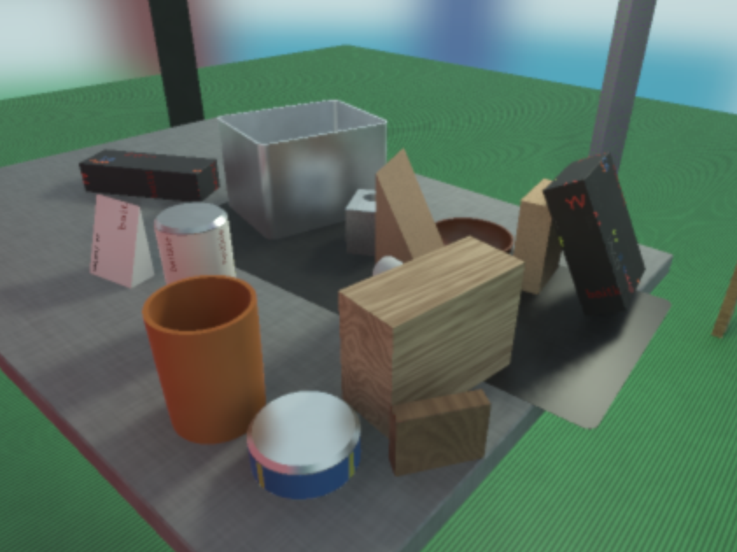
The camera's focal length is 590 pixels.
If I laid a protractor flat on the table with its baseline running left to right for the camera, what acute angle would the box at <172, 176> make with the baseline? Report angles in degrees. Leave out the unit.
13
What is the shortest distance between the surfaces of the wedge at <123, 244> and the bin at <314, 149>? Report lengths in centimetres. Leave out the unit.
15.1
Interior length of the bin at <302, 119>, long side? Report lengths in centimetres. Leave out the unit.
18.7
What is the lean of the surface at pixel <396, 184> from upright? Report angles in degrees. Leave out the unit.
26
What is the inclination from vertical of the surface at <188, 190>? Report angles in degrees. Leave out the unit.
0
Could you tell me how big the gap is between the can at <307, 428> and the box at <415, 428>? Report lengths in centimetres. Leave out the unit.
2.2
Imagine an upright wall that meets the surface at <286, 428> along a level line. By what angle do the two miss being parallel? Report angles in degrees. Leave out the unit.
90
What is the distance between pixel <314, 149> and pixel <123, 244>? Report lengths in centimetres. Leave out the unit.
25.5
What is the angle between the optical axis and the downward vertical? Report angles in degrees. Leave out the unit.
60
